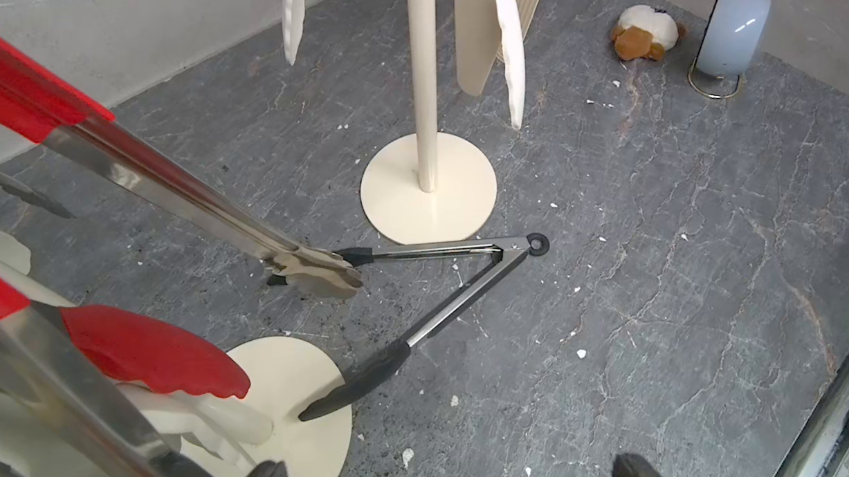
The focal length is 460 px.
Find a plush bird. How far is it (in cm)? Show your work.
Position in the image: (645, 32)
Edge pixels: (623, 59), (664, 10)
Size in pixels = sqrt((664 - 623)^2 + (59 - 10)^2) = 64 px
Real size ≈ 7.7 cm
Depth = focal length * real size / size in pixels = 460 * 7.7 / 64 = 55.3 cm
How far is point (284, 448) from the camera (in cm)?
35.2
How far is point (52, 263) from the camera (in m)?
0.443
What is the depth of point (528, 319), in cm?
40.6
